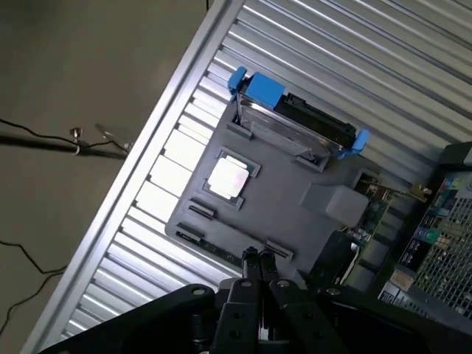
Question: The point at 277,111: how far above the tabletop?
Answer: ~155 millimeters

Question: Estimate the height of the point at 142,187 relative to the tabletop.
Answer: ~0 millimeters

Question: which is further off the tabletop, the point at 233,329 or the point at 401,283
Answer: the point at 233,329

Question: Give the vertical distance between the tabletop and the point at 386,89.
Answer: ~0 millimeters

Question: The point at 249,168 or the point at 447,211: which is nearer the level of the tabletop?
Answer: the point at 249,168

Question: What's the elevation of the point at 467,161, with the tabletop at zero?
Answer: ~60 millimeters

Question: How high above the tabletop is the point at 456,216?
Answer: ~65 millimeters

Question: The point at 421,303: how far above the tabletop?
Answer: ~81 millimeters

